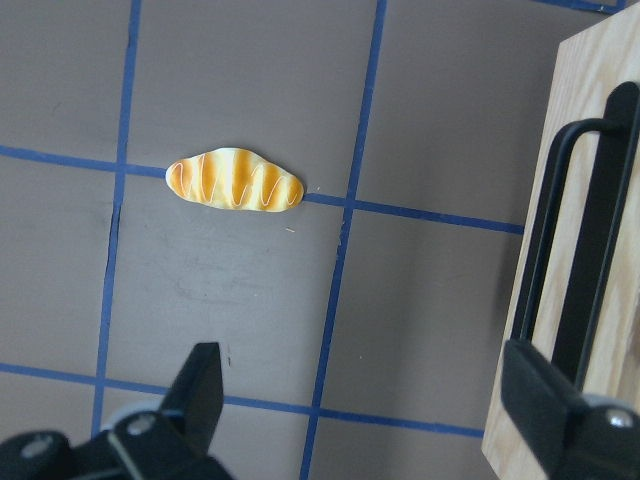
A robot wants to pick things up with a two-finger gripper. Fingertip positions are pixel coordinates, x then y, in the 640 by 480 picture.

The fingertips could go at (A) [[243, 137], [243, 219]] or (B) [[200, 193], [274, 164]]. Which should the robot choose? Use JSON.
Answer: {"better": "A", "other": "too_narrow"}

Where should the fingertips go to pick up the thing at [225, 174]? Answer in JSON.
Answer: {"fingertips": [[236, 218], [238, 138]]}

